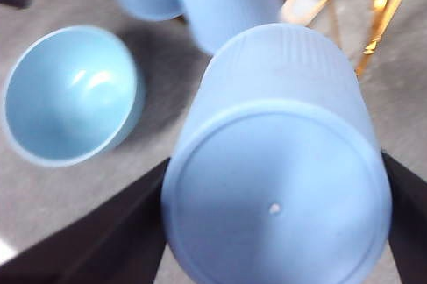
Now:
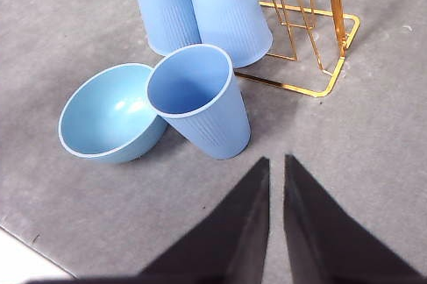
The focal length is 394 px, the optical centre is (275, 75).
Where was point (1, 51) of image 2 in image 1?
out of view
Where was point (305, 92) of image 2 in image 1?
hidden
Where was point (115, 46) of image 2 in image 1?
out of view
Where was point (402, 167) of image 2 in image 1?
hidden
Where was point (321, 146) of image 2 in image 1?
hidden
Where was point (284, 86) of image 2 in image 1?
hidden
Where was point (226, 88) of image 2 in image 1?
hidden
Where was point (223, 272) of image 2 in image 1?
on the gripper
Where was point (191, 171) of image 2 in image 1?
hidden
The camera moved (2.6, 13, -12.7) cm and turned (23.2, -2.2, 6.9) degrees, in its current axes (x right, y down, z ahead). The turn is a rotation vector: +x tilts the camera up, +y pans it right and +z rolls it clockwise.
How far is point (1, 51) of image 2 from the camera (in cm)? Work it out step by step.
Same point in image 1: out of view, so can't triangulate
Depth ≈ 63.3 cm
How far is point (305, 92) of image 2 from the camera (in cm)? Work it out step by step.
Same point in image 1: hidden, so can't triangulate
Depth ≈ 44.6 cm
